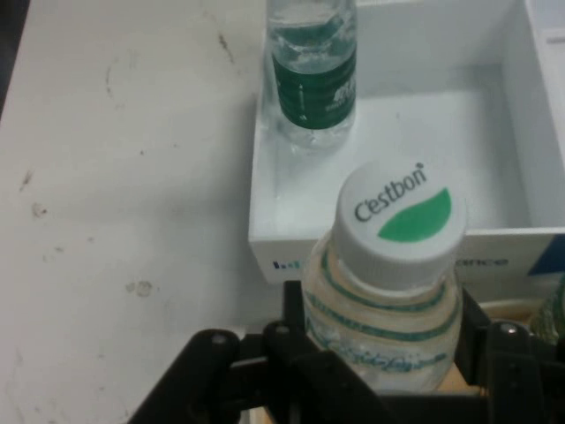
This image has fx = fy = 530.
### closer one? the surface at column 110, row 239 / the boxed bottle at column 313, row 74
The boxed bottle at column 313, row 74

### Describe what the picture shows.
A black gripper holds a bottle with a white cap marked "C'estbon" and a green leaf shape, in front of an open white box with another green-labelled bottle in it, on a scuffed white surface.

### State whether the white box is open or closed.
The white box is open at the top.

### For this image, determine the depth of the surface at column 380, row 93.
Approx. 46.7 cm

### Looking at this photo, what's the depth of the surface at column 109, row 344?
Approx. 39.4 cm

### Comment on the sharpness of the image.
The image is somewhat soft and grainy, though the large lettering on the cap is still readable.

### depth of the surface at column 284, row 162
Approx. 44.6 cm

